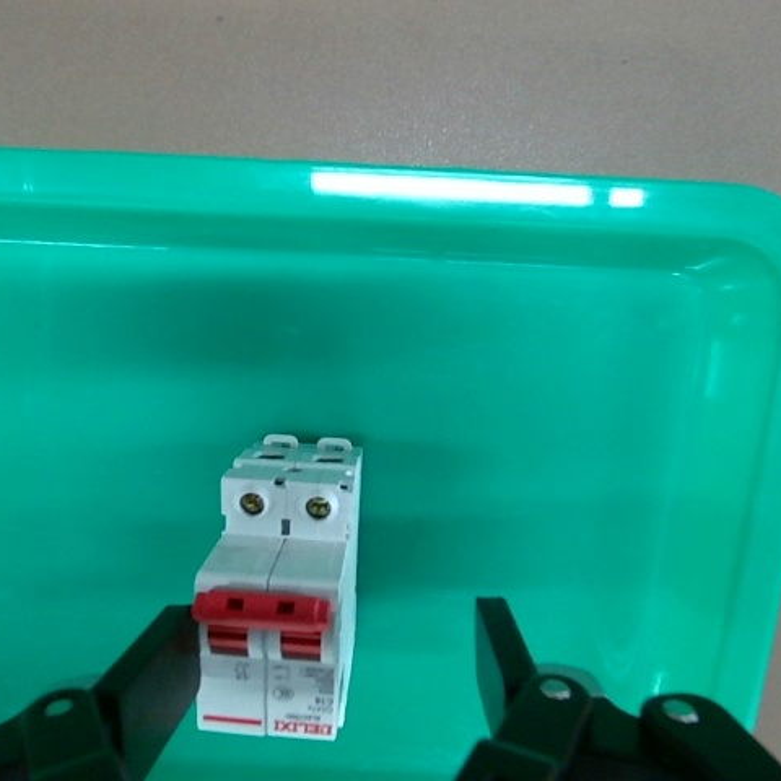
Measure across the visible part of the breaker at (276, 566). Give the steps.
Actual span ≈ 8.7 cm
Endpoints: (266, 736), (285, 435)
Apparent span = √((285 - 266)² + (736 - 435)²) = 302 px
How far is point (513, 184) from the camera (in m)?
0.163
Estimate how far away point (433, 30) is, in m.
0.181
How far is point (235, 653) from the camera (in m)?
0.151
